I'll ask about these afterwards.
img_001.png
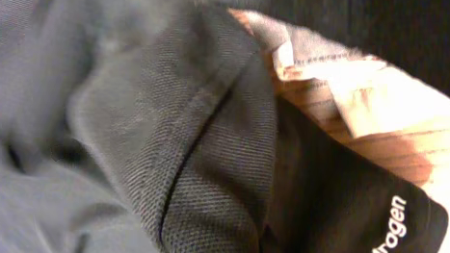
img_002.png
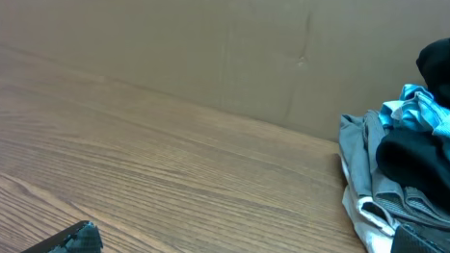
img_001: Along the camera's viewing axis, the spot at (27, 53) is 25 cm out.
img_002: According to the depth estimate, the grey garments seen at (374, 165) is 37 cm from the camera.
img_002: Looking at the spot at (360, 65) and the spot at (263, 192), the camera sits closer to the spot at (263, 192).
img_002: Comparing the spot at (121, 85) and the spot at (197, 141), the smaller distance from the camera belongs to the spot at (197, 141).
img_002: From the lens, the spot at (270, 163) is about 50 cm away.
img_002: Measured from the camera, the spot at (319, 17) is 54 cm away.
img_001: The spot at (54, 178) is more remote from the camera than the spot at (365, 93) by 12 cm.
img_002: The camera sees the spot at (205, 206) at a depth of 39 cm.
